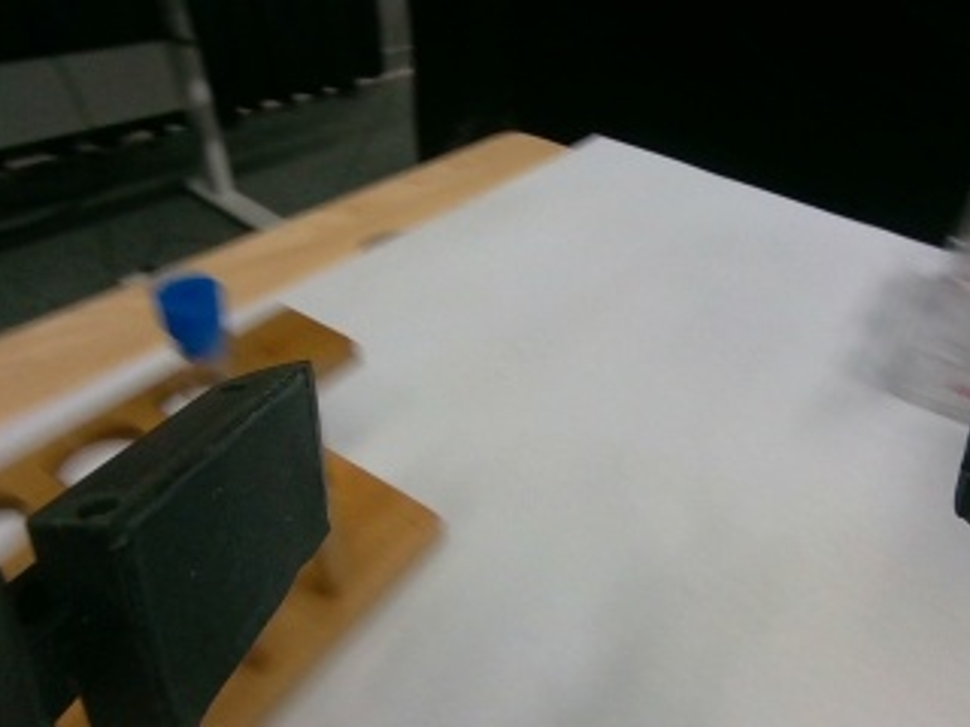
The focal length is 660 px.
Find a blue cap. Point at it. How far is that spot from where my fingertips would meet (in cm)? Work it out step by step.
Where the fingertips would meet: pixel (634, 408), depth ≈ 11.4 cm
Blue cap: pixel (189, 295), depth ≈ 17.0 cm
Ahead = object depth - fingertip depth = 17.0 - 11.4 = 5.6 cm
Right of the fingertips ≈ -11.1 cm
Down from the fingertips ≈ -2.5 cm
Total distance = sqrt(ahead^2 + right^2 + down^2) = sqrt(5.6^2 + (-11.1)^2 + (-2.5)^2) = 12.7 cm
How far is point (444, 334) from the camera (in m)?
0.367
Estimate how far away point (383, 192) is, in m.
0.532
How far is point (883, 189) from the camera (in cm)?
95.1
